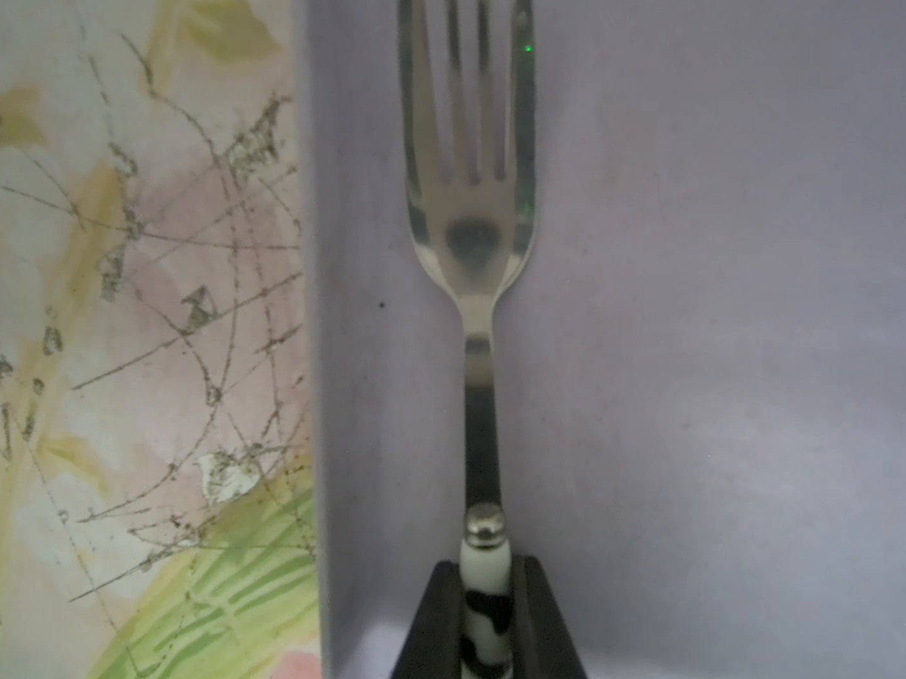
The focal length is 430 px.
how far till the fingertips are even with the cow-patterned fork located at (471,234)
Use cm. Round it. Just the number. 2
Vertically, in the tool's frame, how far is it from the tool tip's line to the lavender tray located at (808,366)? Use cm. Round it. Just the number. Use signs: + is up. 5
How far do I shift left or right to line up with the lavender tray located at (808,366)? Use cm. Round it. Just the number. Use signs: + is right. 6
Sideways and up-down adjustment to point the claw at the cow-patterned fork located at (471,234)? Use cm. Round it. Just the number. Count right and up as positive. [0, 7]
